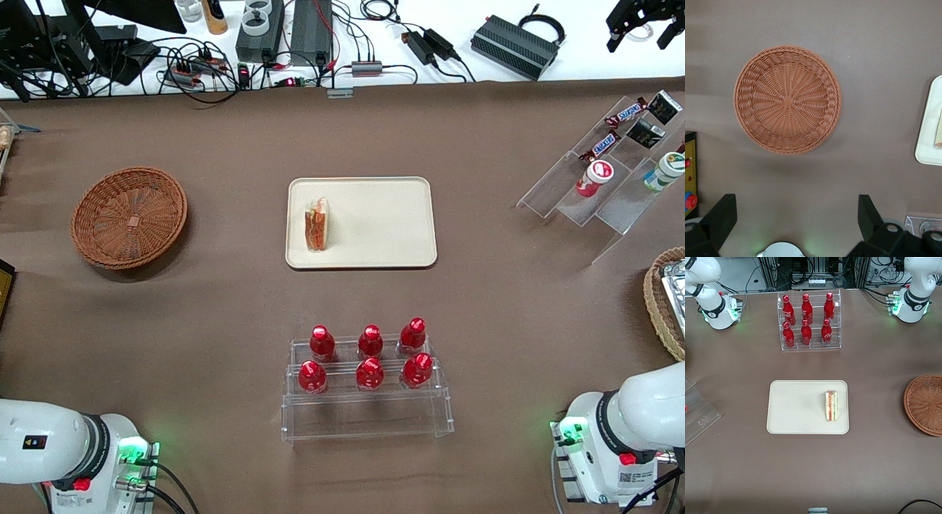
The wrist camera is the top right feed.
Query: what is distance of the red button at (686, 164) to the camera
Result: The red button at (686, 164) sits about 596mm away.
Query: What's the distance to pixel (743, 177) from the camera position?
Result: Approximately 667mm.
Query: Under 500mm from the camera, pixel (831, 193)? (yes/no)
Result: No.
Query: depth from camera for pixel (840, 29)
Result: Around 572mm.
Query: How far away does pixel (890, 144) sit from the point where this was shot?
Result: Roughly 630mm from the viewpoint.
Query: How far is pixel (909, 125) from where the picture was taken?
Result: Around 617mm.
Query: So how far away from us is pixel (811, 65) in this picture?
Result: About 563mm from the camera.
